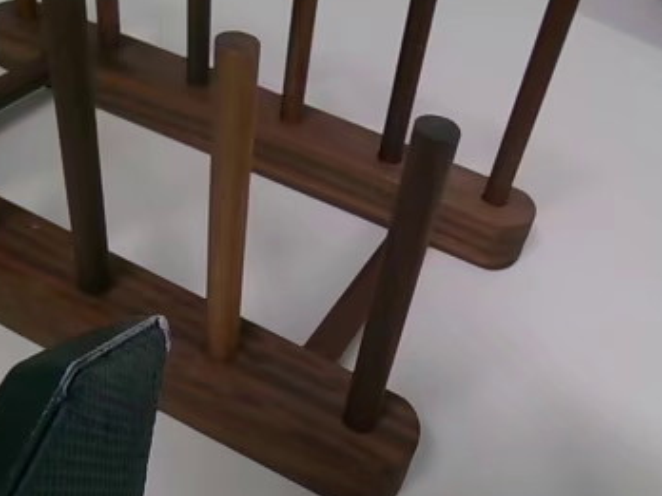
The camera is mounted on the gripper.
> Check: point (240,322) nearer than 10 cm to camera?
Nope
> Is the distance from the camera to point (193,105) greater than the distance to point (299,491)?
Yep
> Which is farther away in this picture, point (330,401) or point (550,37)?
Point (550,37)
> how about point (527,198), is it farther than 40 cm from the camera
Nope
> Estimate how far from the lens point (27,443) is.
6.6 cm
